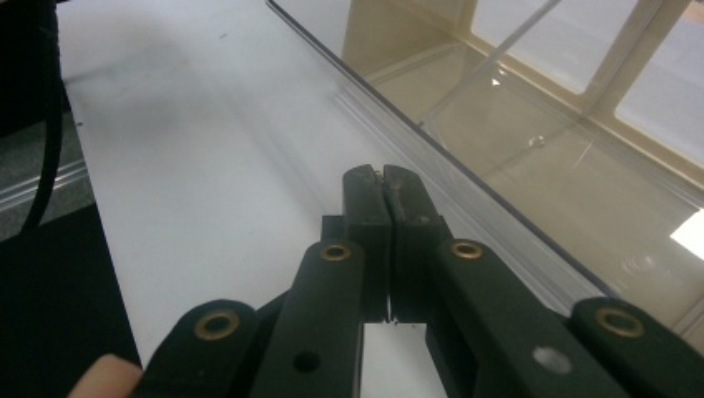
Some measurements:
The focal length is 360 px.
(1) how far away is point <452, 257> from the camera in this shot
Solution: Around 0.072 m.
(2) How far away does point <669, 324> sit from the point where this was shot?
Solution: Around 0.163 m.
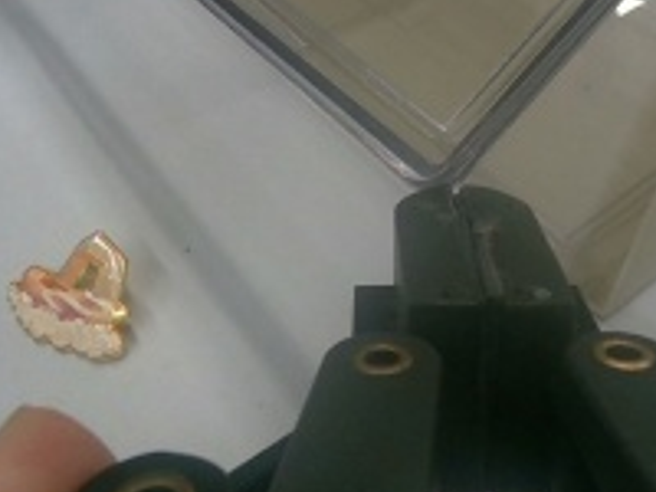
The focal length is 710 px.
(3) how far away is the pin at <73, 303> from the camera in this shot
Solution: Around 0.188 m.
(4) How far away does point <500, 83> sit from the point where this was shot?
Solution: Around 0.100 m.
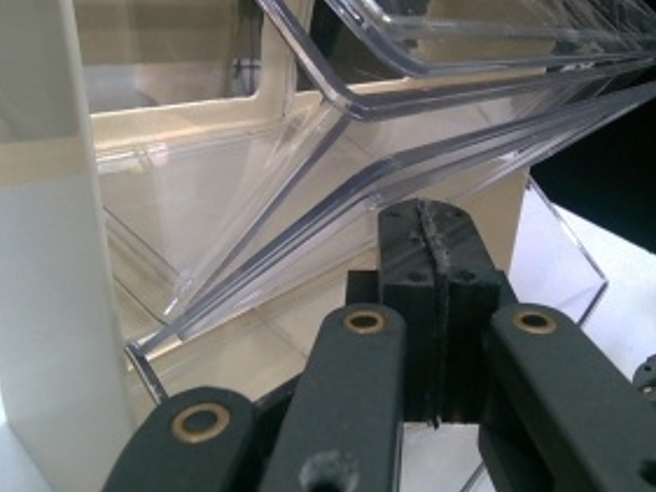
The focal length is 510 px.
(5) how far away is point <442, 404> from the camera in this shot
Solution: Around 0.087 m.
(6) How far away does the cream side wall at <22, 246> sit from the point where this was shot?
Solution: Around 0.149 m.
